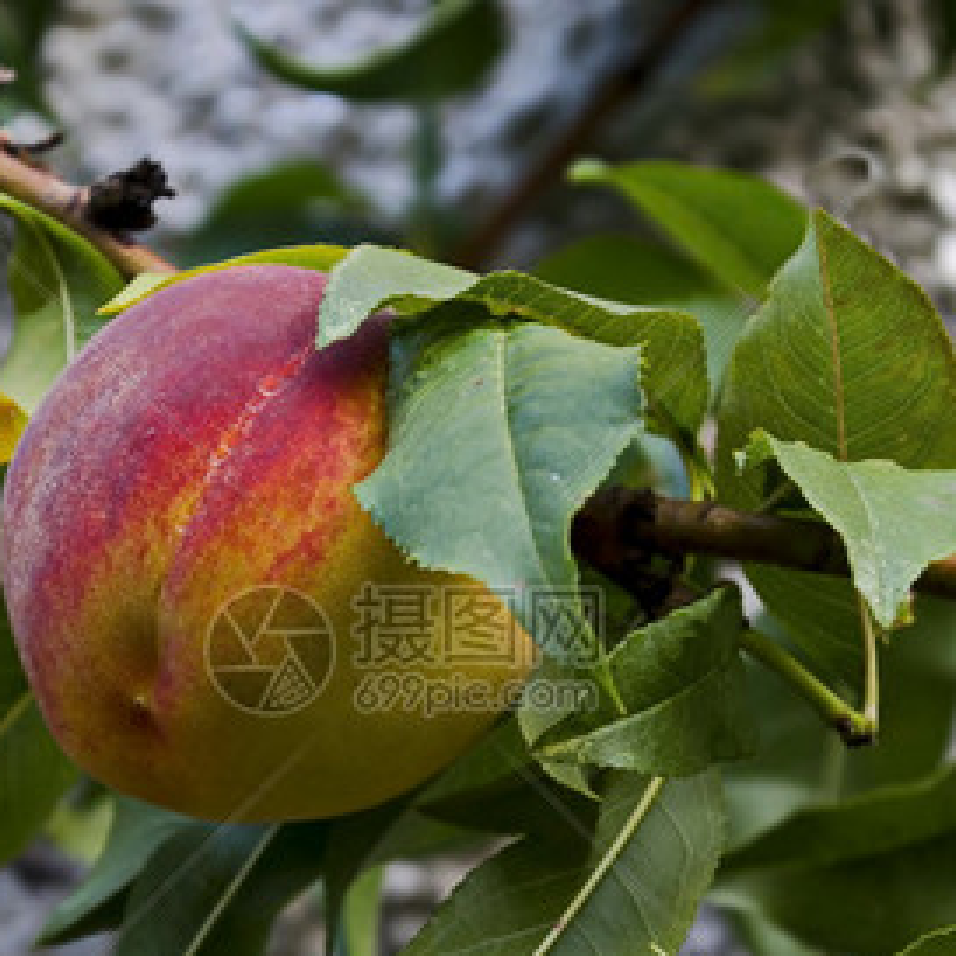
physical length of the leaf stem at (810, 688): 2 centimetres
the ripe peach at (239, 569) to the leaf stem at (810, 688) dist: 7 centimetres
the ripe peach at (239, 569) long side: 6 centimetres
